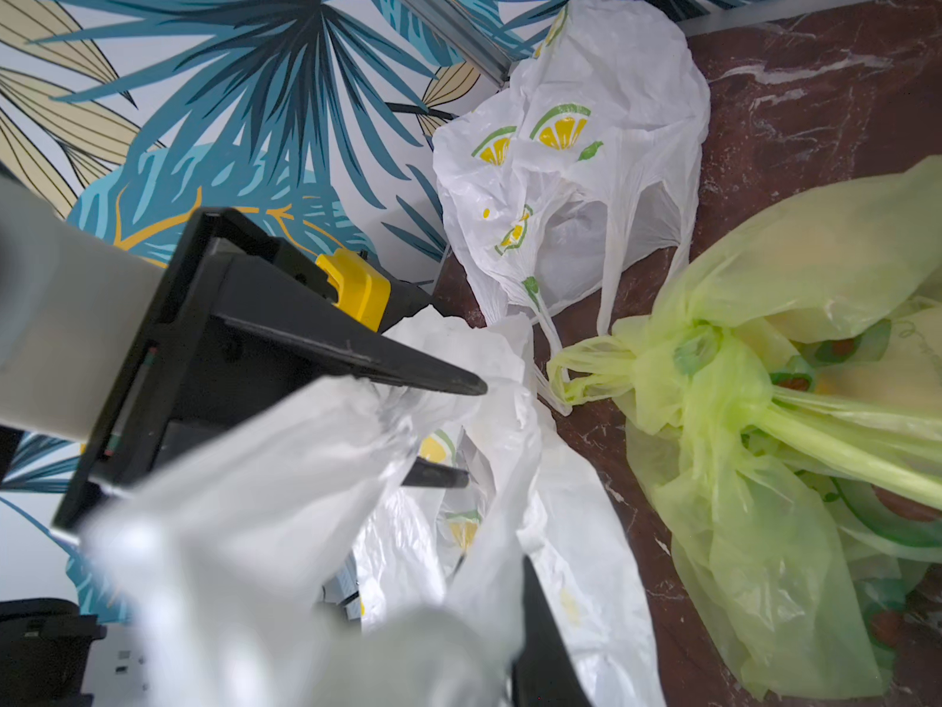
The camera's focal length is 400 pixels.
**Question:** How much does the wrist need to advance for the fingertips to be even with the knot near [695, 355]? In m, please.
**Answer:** The knot near [695, 355] is 0.114 metres ahead.

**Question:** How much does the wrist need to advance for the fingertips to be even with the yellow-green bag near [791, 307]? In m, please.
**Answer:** The yellow-green bag near [791, 307] is 0.109 metres ahead.

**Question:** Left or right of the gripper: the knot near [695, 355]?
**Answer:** Right, judging by the image.

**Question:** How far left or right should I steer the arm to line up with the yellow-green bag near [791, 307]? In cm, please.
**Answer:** From here, 13.6 centimetres right.

